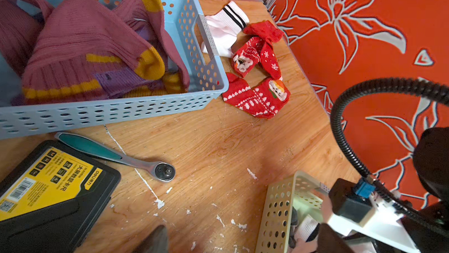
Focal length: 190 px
relative to the red sock at pixel (x=261, y=100), is the yellow label at pixel (x=98, y=171) down or up in the photo
down
how far and which way, in camera directions (left/right, up/down, forward/back), is the yellow label at pixel (x=98, y=171) from the teal handle at pixel (x=83, y=144)?
2.8 centimetres to the right, 2.9 centimetres down, 1.2 centimetres back
Taking the black case at pixel (x=24, y=248) as the fixed target, in which direction, right or left, must the red sock at pixel (x=261, y=100) travel within the frame?
left
Does sliding the black case at pixel (x=24, y=248) across to the red sock at pixel (x=261, y=100) bring it closer to the camera or take it farther from the camera?
farther
